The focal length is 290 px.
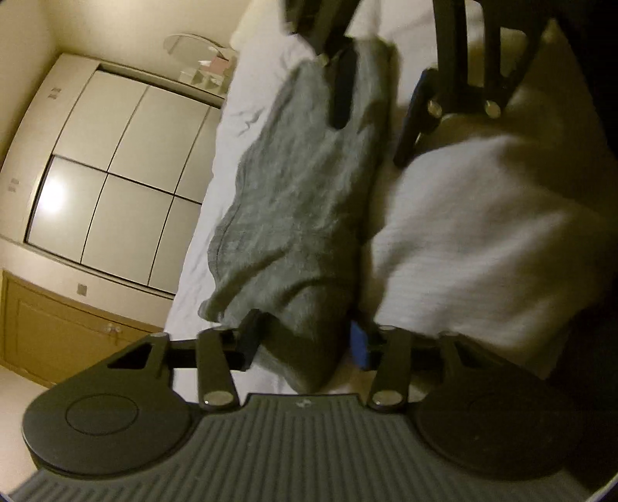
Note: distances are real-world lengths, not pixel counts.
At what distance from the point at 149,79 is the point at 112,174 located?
1.001 metres

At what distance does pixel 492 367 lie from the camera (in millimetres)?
61

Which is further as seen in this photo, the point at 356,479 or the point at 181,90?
the point at 181,90

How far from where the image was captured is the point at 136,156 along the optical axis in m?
2.024

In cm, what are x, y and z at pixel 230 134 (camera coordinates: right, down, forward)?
(-25.4, -37.5, 87.4)

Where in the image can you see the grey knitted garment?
(304, 201)

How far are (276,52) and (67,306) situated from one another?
92.22 inches

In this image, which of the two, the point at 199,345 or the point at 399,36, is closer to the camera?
the point at 199,345

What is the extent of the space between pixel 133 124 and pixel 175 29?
0.919m

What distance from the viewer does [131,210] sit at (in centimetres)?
201.1

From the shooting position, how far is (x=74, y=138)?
5.716 feet

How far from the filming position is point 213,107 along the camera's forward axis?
2.306m

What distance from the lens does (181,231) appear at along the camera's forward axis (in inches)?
86.62

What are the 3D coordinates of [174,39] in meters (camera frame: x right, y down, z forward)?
(-1.009, -1.580, 1.580)

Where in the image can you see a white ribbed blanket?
(475, 239)

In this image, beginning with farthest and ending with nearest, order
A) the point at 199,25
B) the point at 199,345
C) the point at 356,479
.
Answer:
the point at 199,25 > the point at 199,345 > the point at 356,479

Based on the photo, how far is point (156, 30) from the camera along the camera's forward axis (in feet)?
4.831

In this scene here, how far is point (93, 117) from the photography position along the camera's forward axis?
71.40 inches

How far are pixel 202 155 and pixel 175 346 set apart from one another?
2.489 m

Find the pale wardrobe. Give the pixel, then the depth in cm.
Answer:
(115, 170), 193.9 cm
